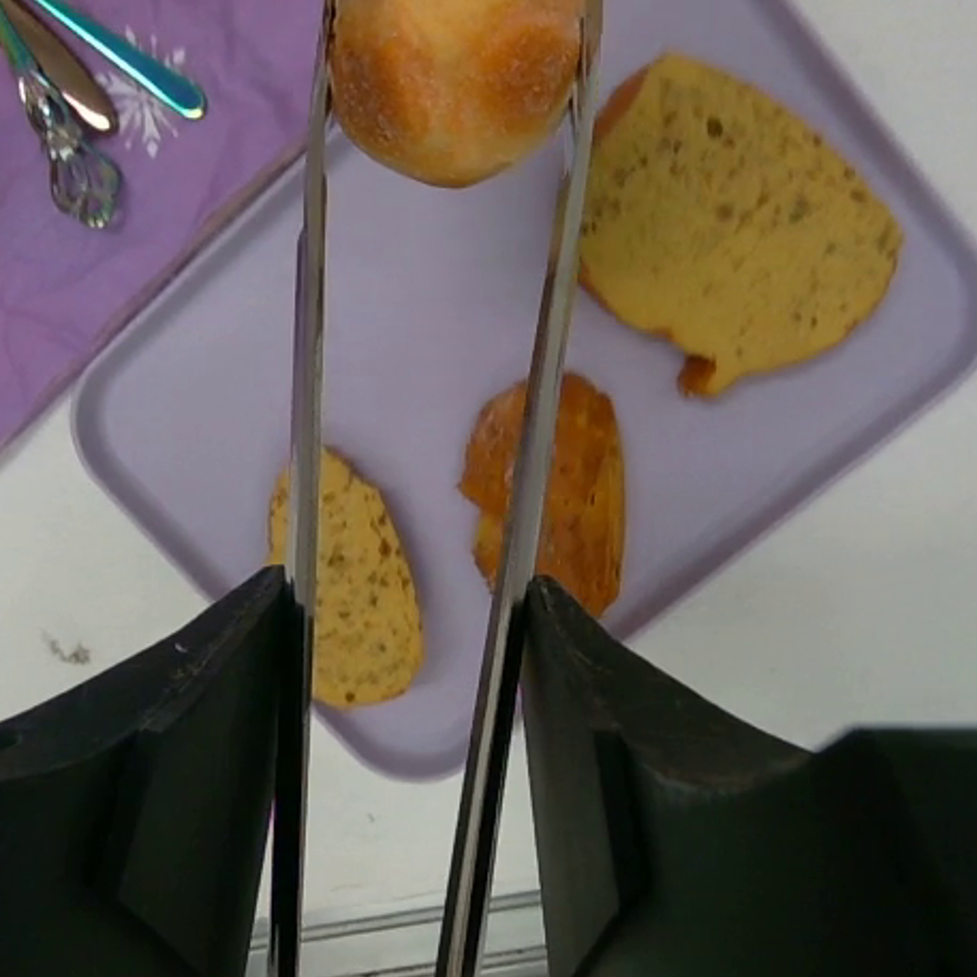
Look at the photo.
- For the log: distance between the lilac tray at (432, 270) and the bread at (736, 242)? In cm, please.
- Approx. 10.9 cm.
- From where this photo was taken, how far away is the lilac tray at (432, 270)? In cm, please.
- Approx. 31.5 cm.
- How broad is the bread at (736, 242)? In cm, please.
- Approx. 11.5 cm.
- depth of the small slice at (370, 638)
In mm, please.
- Approx. 318 mm.
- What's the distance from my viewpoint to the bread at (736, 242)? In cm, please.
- Approx. 28.8 cm.
